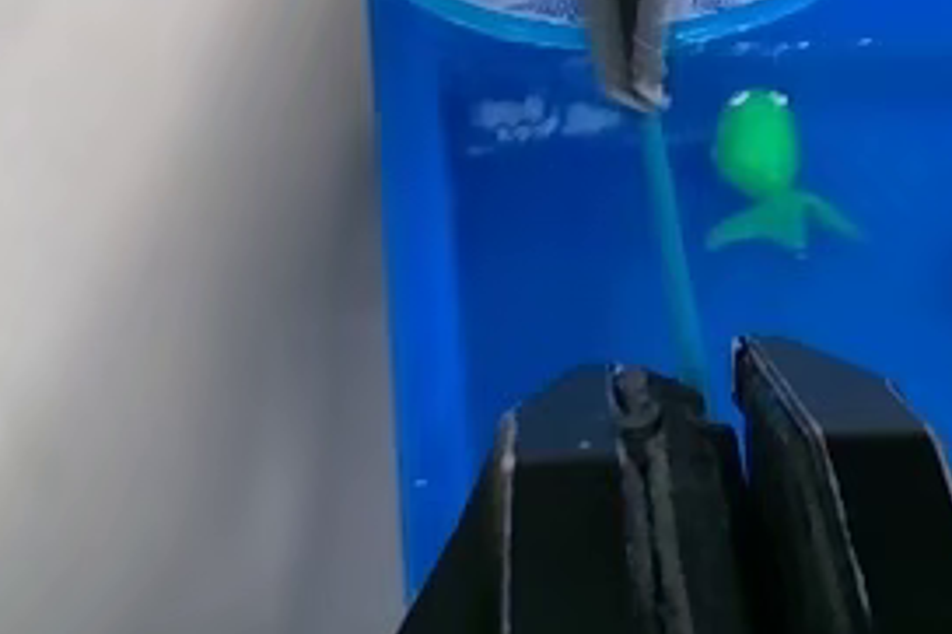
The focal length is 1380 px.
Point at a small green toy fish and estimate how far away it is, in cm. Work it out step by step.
Location: (757, 141)
Endpoints: (783, 243), (789, 103)
Span in the image = √((789 - 783)² + (243 - 103)²) = 140 px
Real span ≈ 2.8 cm
Distance = focal length × real span / span in the image = 1380 × 2.8 / 140 = 27.6 cm
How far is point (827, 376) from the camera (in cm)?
8.1
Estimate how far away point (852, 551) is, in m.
0.07
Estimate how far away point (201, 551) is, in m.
0.24
